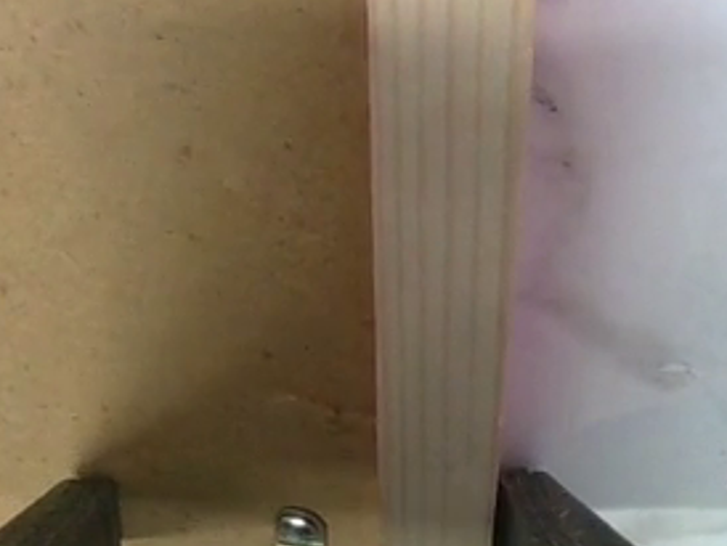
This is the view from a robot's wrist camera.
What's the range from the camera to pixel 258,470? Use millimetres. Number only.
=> 147
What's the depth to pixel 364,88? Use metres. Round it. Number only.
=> 0.11
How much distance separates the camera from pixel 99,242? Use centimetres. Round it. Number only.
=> 13
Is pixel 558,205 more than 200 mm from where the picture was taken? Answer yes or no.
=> no
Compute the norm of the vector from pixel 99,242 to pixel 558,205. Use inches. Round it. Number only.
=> 2
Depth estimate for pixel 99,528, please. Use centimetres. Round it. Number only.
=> 12
